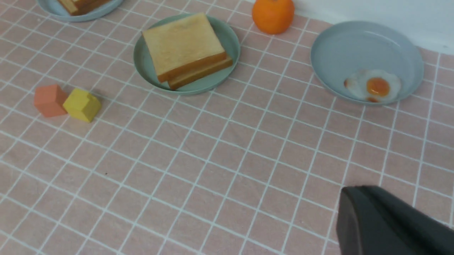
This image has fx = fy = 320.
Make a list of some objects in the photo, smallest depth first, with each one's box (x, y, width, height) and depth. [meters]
- yellow block: [63, 88, 38, 35]; 0.492 m
- red block: [34, 84, 33, 33]; 0.496 m
- fried egg: [344, 69, 58, 34]; 0.527 m
- bread slice: [143, 13, 84, 69]; 0.533 m
- bread slice: [168, 56, 65, 34]; 0.541 m
- green plate: [133, 14, 107, 81]; 0.574 m
- blue-gray plate: [310, 21, 114, 84]; 0.580 m

